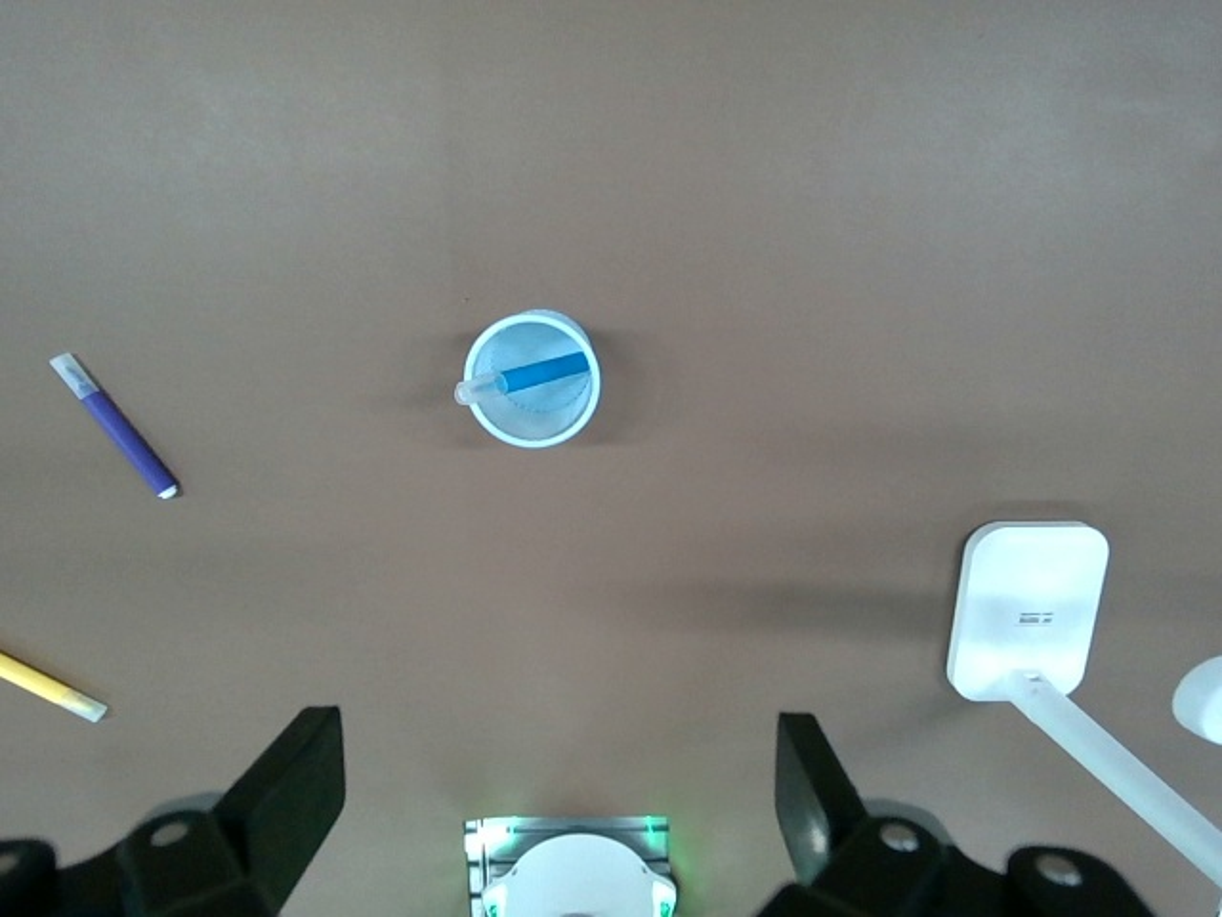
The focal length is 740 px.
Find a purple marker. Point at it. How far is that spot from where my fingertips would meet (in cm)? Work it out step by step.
Where the fingertips would meet: at (566, 730), depth ≈ 16.4 cm
Purple marker: at (86, 390), depth ≈ 57.6 cm
Ahead = object depth − fingertip depth = 57.6 − 16.4 = 41.2 cm
Right of the fingertips ≈ -40.6 cm
Down from the fingertips ≈ -11.5 cm
Distance = √(ahead² + right² + down²) = √(41.2² + (-40.6)² + (-11.5)²) = 59.0 cm
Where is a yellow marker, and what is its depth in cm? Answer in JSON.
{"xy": [65, 698], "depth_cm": 65.2}
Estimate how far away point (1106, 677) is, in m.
0.680
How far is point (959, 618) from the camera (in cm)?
65.0
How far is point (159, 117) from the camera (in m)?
0.531
